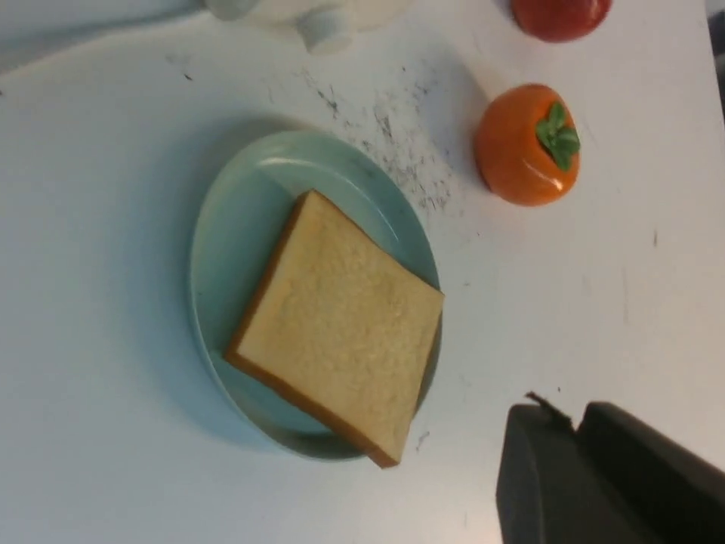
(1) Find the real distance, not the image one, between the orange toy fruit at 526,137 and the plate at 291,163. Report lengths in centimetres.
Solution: It's about 18.1 cm.
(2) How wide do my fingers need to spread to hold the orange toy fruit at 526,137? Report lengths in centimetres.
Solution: About 7.5 cm.
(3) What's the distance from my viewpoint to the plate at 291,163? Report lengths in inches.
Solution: It's 15.6 in away.
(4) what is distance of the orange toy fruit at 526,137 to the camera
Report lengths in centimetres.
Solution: Its depth is about 47.4 cm.
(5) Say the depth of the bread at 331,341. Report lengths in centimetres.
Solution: The camera is 36.7 cm from the bread at 331,341.
